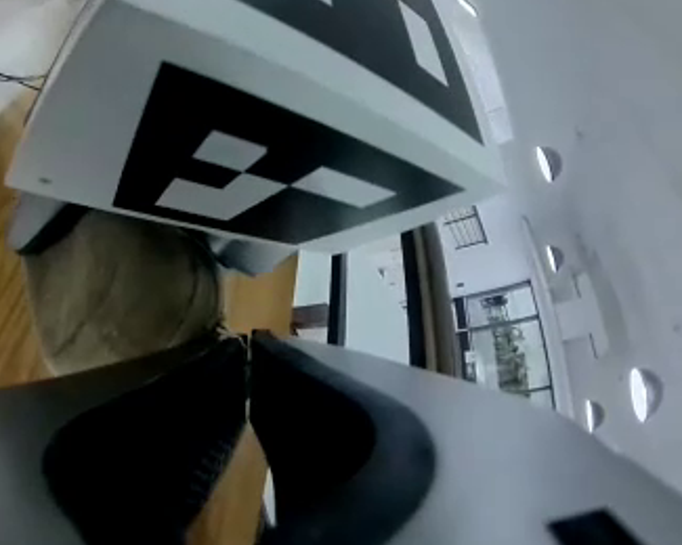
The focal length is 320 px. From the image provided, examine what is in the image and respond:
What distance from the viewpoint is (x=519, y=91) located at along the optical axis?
435.5 centimetres

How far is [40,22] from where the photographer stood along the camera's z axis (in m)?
0.661

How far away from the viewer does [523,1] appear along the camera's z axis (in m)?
3.057

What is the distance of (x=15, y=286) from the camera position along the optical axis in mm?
231

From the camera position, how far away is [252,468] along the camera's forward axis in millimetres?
513
